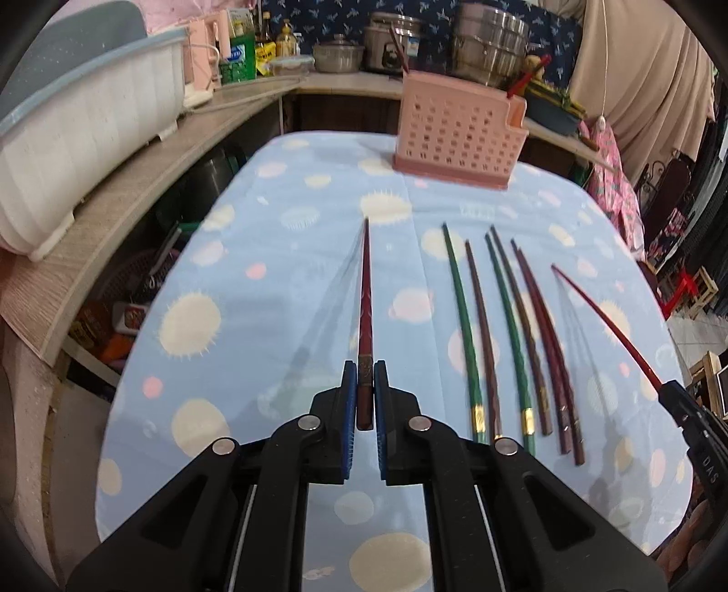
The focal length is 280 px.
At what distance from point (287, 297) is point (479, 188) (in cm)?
31.6

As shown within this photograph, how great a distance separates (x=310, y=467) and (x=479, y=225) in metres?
0.318

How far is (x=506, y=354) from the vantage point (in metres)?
0.212

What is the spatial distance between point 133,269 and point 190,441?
0.543 metres

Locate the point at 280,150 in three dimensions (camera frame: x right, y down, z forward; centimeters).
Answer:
(-14.0, -24.2, 40.8)

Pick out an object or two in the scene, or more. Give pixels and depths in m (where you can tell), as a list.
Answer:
- blue spotted tablecloth (274, 254): 0.260 m
- dark red chopstick (365, 296)
- counter (137, 191): 0.222 m

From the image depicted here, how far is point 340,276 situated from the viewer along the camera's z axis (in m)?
0.249

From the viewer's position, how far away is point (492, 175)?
36.3cm

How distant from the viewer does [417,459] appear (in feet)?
0.209

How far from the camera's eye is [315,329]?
0.712ft

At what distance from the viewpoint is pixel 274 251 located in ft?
0.862

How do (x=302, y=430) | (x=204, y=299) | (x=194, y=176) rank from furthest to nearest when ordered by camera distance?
(x=194, y=176), (x=204, y=299), (x=302, y=430)

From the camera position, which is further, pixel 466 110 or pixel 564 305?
pixel 466 110

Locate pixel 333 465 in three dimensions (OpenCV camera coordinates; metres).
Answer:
(-0.008, 0.043, 0.061)

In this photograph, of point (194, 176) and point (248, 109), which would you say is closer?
point (248, 109)

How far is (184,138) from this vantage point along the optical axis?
1.020ft

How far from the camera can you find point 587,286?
0.267 metres

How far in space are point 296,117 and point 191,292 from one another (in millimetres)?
786
